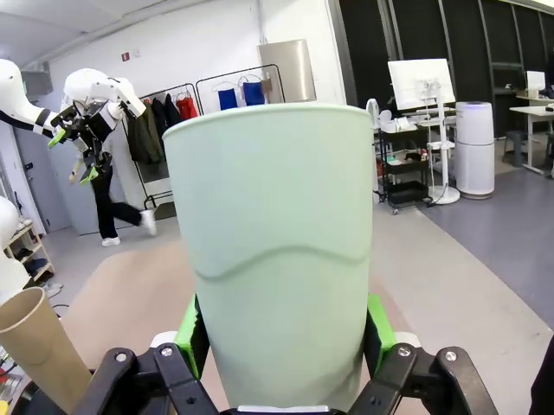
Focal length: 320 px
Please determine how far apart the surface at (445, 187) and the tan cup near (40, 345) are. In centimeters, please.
294.8 centimeters
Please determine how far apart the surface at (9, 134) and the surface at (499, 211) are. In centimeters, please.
524.3 centimeters
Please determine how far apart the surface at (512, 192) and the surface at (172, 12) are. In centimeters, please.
412.2 centimeters
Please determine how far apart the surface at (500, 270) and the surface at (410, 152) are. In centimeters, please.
138.4 centimeters
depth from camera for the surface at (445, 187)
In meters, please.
2.521 meters
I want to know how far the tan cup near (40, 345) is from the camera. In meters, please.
0.248 meters
